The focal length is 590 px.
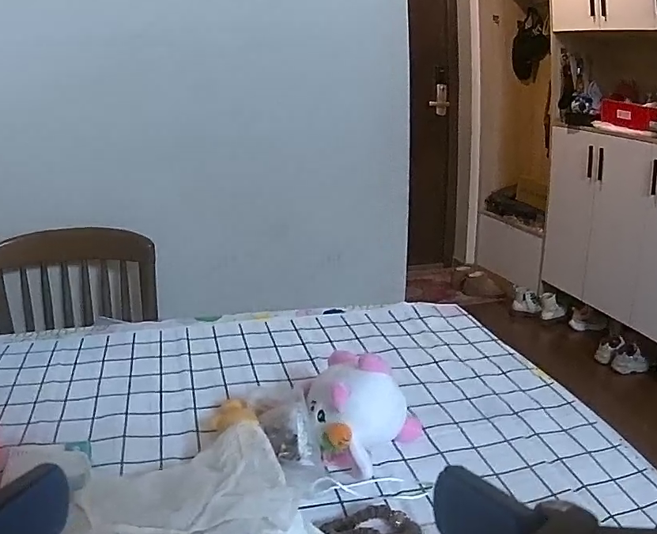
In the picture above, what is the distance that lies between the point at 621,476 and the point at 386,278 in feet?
4.124

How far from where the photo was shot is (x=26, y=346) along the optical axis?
766 millimetres

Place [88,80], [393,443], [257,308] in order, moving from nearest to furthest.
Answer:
[393,443]
[88,80]
[257,308]

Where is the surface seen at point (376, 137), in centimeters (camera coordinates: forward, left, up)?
(161.7, -13.8, 36.2)

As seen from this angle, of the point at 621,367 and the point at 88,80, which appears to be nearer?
the point at 88,80

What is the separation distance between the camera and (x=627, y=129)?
2.302 metres

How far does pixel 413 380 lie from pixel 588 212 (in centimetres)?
220.6

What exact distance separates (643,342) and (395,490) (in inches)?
91.89

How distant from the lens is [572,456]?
1.768 feet

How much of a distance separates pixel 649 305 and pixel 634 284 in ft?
0.408

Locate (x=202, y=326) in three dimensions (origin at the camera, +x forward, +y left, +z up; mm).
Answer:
(846, 185, -86)

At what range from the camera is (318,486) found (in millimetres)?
498

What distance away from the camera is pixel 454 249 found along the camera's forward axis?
141.33 inches

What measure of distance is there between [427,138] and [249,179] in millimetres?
2123

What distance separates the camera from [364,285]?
172.8 cm

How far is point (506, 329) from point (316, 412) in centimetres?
239.7

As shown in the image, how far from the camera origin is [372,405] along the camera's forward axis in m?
0.516

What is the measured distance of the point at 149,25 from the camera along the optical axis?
1341 mm

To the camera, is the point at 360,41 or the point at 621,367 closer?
the point at 360,41

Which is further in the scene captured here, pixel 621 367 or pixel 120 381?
pixel 621 367

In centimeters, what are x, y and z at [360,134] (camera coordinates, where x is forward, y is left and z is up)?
(160.1, -9.1, 36.5)

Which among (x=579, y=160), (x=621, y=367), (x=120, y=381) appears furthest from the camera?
(x=579, y=160)

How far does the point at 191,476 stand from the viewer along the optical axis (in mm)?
455
